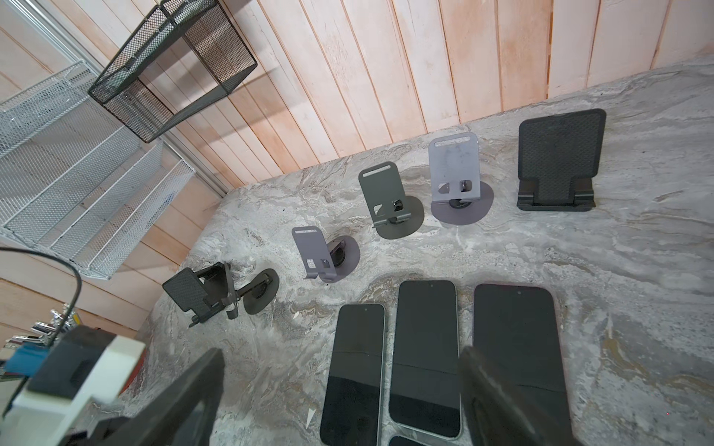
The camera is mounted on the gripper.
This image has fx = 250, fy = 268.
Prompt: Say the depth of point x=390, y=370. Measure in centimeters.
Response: approximately 29.5 centimeters

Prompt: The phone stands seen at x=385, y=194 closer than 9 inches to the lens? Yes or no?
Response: no

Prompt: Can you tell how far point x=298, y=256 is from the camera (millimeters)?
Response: approximately 490 millimeters

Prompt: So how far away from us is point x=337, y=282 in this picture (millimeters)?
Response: approximately 406 millimeters

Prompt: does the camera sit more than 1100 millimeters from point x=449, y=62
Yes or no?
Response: no

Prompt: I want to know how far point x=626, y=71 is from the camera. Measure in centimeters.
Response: approximately 37.6 centimeters

